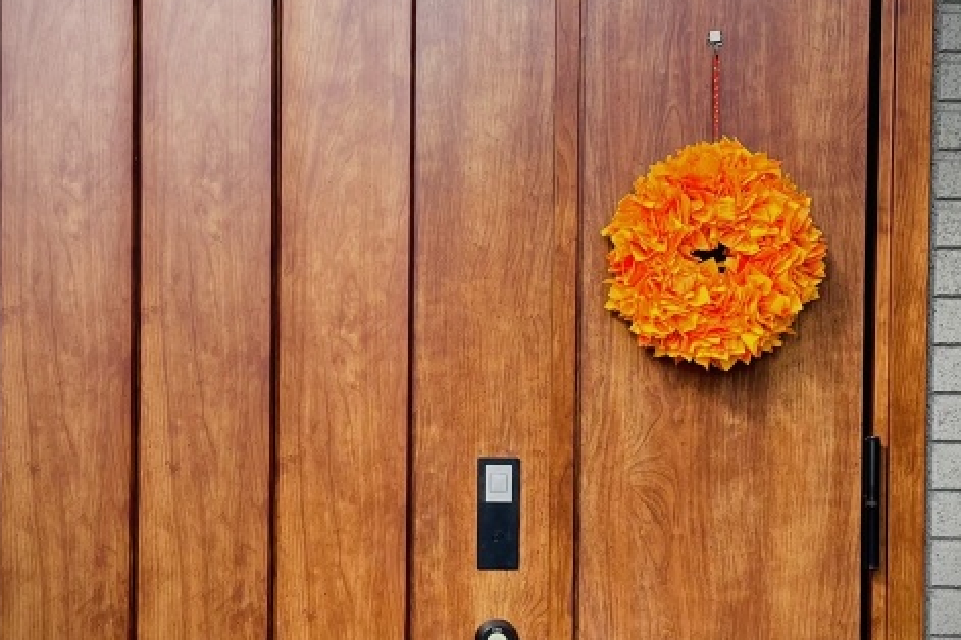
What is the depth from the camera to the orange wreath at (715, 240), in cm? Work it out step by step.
Edge pixels: (721, 137), (721, 372)
True size across the view ≈ 27.4 cm
Size in the image = 372 - 137 = 235 px
Focal length ≈ 1080 px
Depth = focal length · true size / size in the image = 1080 · 27.4 / 235 = 125.9 cm
